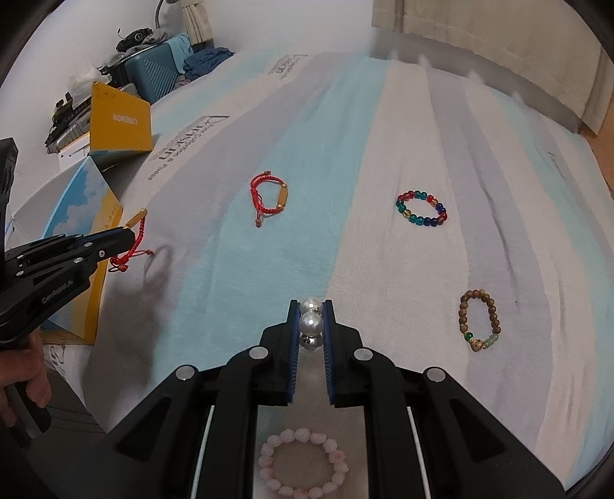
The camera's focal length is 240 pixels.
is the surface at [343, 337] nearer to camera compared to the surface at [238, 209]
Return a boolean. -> true
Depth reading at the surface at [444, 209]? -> The surface at [444, 209] lies at roughly 26.8 cm from the camera.
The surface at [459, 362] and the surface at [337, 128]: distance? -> A string stretched from the surface at [459, 362] to the surface at [337, 128] would measure 41.6 cm.
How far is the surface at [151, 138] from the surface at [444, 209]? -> The distance of the surface at [151, 138] from the surface at [444, 209] is about 57.9 cm.
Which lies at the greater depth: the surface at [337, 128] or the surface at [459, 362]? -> In terms of distance to the camera, between the surface at [337, 128] and the surface at [459, 362] the larger belongs to the surface at [337, 128].
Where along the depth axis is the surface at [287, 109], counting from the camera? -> Along the camera's viewing axis, the surface at [287, 109] is 46.4 cm out.
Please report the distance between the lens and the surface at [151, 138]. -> Along the camera's viewing axis, the surface at [151, 138] is 39.0 cm out.
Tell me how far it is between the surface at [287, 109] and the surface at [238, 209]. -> The direct distance between the surface at [287, 109] and the surface at [238, 209] works out to 32.9 cm.
